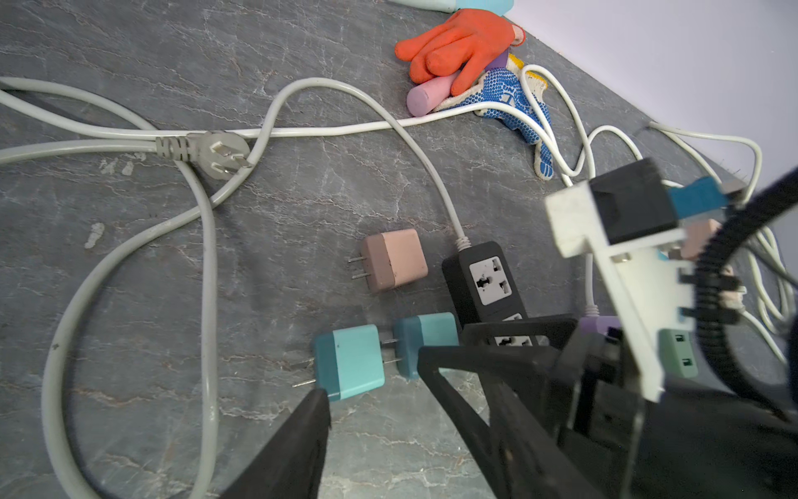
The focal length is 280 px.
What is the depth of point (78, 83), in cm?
20.7
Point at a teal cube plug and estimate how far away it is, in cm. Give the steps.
Pixel: (350, 373)
Endpoints: (314, 368), (381, 357)
Size in the image = √((381 − 314)² + (368 − 357)²) = 68 px
Real size ≈ 4.5 cm
Depth = focal length × real size / size in the image = 280 × 4.5 / 68 = 18.5 cm
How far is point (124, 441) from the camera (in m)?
0.162
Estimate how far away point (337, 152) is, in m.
0.264
